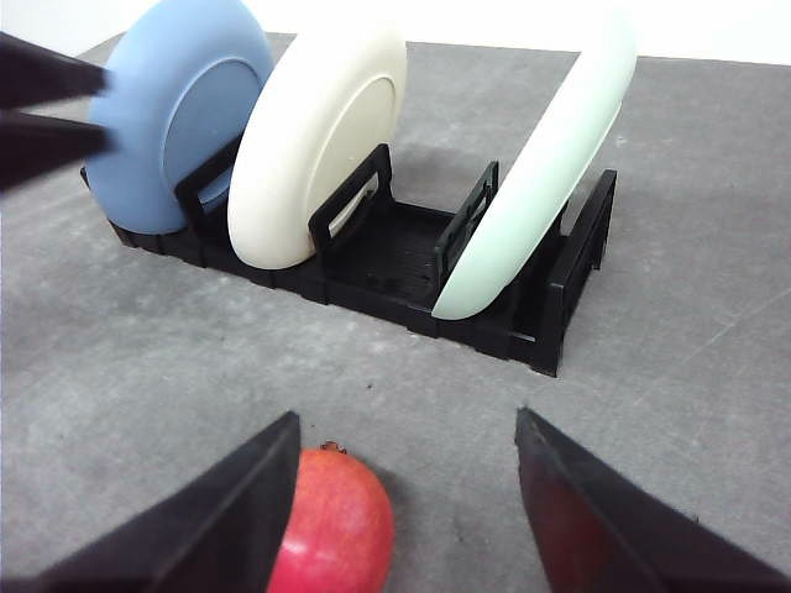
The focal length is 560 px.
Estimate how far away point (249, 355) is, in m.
0.396
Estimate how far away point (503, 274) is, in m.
0.280
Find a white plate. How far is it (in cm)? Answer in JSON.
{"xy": [564, 142], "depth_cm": 24.3}
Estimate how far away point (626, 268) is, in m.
0.411
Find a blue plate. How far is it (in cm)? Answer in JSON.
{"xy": [190, 68], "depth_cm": 37.0}
